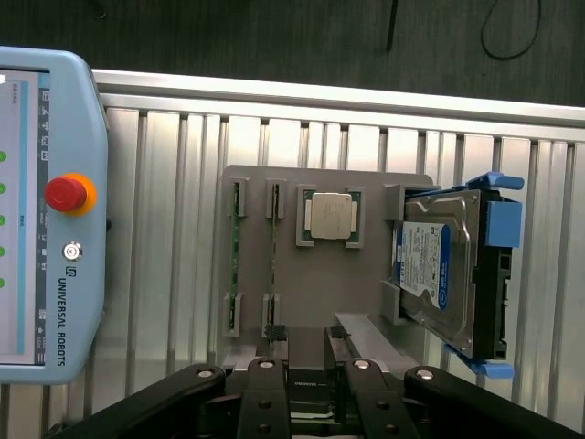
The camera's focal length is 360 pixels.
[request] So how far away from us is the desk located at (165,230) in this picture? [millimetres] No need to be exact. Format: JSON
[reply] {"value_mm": 355}
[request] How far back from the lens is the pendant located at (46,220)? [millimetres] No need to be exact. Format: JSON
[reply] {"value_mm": 315}
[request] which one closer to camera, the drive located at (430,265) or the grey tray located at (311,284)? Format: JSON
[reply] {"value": "drive"}
